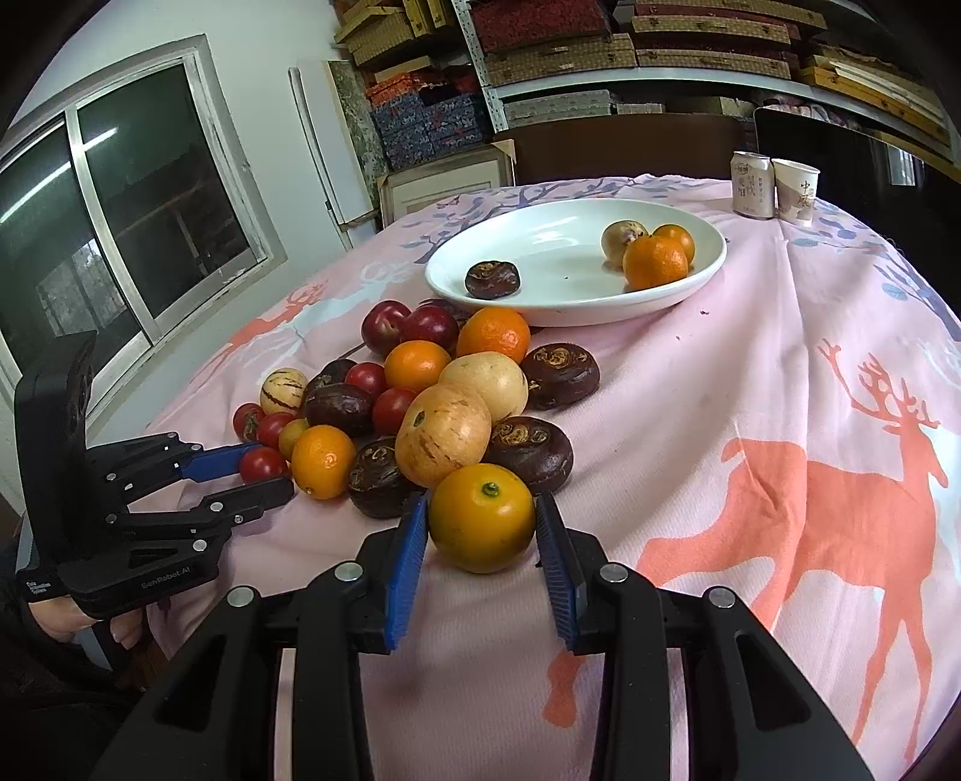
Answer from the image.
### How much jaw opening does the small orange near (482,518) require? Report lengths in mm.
34 millimeters

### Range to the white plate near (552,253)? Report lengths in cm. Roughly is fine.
33 centimeters

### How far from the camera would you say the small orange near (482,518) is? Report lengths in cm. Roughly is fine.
11 centimeters

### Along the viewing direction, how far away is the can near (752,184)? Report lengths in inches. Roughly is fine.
12 inches

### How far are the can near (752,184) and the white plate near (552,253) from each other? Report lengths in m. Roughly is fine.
0.31 meters

